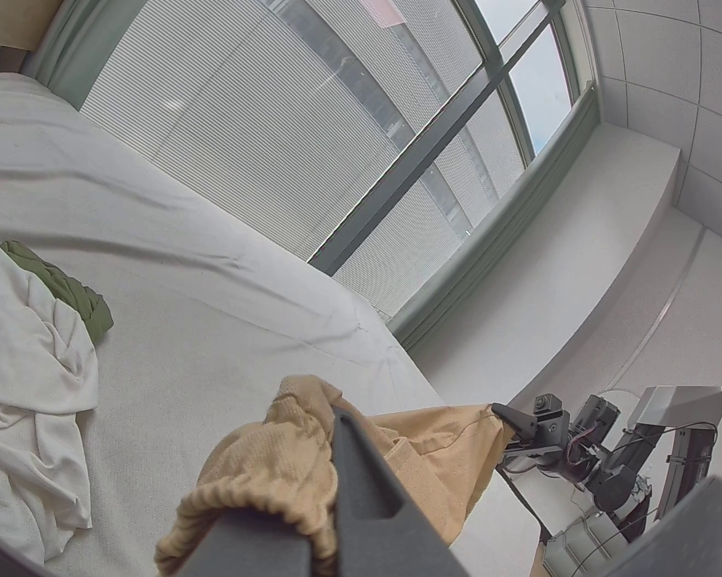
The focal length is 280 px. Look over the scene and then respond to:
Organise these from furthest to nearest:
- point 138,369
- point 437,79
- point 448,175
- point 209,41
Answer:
point 448,175 → point 437,79 → point 209,41 → point 138,369

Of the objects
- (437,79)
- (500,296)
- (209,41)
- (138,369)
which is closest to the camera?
(138,369)

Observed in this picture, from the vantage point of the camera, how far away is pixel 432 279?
1932mm

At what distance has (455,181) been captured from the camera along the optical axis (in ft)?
5.412

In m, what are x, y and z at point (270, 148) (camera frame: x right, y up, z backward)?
(-0.385, 0.612, -1.106)

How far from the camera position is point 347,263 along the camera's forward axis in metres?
1.595

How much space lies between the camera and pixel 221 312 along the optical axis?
1.645ft

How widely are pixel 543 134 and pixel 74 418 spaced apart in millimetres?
2690

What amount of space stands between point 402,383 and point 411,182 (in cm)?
100.7

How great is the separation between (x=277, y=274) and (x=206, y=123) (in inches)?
27.21

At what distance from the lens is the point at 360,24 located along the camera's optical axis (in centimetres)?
95.7

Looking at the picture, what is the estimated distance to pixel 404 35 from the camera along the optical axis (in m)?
1.078

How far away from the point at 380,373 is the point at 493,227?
1418mm

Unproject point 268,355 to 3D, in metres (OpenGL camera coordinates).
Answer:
(-0.175, -0.132, -0.521)

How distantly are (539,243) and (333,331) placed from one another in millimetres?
1872

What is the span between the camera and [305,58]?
95.0 cm

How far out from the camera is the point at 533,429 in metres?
0.329

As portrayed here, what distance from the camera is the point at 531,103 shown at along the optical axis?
5.300 feet

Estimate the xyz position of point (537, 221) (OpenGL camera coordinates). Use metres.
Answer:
(1.398, 0.491, -2.038)

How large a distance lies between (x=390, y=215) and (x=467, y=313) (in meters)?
1.040

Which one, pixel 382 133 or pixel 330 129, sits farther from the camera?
pixel 382 133

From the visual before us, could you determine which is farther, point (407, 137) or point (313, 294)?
point (407, 137)

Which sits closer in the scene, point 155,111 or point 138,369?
point 138,369
